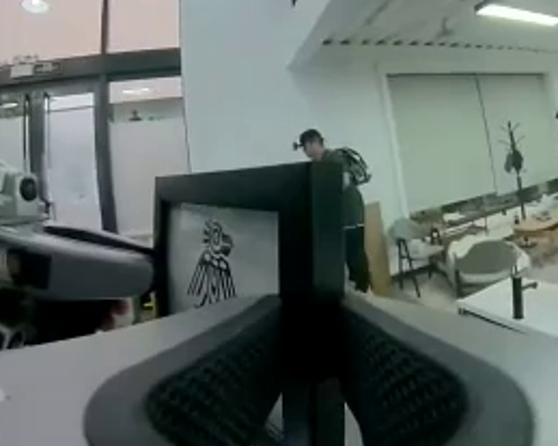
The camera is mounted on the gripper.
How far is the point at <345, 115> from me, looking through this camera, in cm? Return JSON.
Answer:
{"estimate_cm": 354.9}
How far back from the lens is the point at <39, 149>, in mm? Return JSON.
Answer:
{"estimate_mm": 3215}
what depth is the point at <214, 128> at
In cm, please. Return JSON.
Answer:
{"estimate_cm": 330.2}
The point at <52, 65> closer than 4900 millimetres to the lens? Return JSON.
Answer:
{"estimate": true}
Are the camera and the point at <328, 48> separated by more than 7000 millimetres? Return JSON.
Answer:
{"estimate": false}
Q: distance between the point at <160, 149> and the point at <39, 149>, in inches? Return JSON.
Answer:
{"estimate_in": 55.4}
